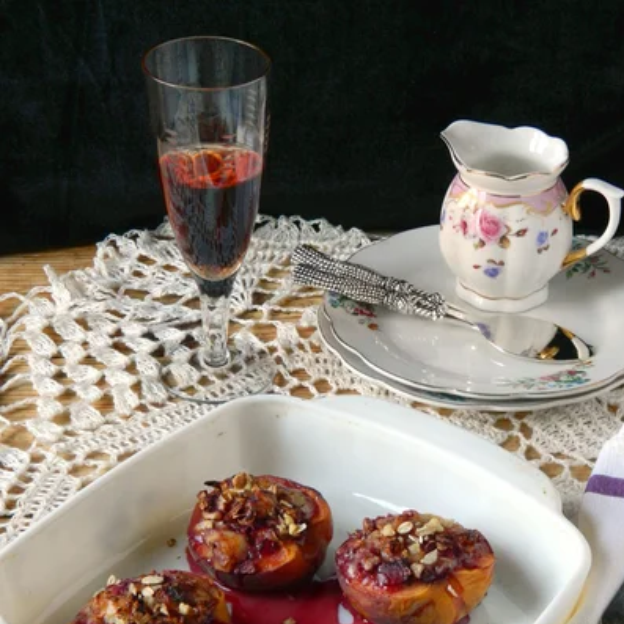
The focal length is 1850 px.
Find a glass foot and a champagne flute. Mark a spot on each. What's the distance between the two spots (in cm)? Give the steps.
Glass foot: pixel (219, 379), depth: about 102.8 cm
Champagne flute: pixel (212, 190), depth: about 96.0 cm
Offset across the image: about 9.4 cm
Depth offset = 102.8 - 96.0 = 6.8 cm
Total distance = sqrt(offset across the image^2 + depth offset^2) = sqrt(9.4^2 + 6.8^2) = 11.6 cm
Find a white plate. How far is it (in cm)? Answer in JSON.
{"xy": [466, 352], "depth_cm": 102.8}
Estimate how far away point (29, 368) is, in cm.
102.5
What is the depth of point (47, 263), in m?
1.136
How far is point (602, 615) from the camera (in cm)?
85.2
